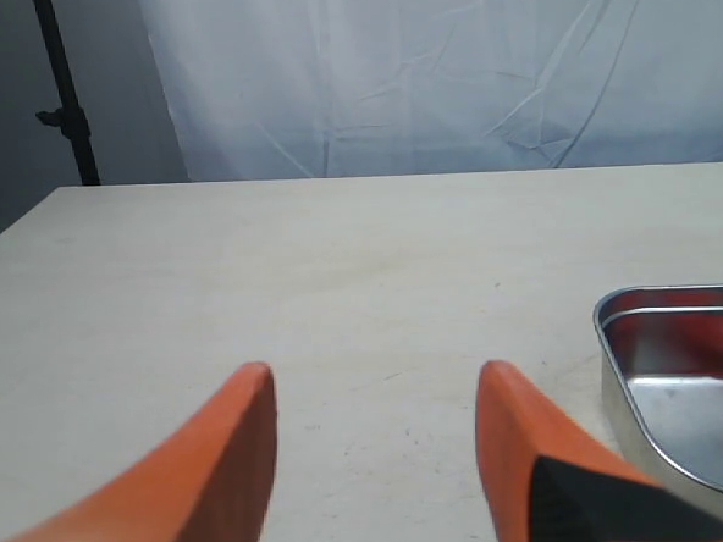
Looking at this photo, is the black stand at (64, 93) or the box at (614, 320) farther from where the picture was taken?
The black stand.
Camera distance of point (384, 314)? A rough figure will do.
46 centimetres.
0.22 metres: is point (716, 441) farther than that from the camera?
Yes.
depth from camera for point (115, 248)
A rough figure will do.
58 centimetres.
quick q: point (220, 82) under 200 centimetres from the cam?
Yes.
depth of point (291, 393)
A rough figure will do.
40 centimetres.
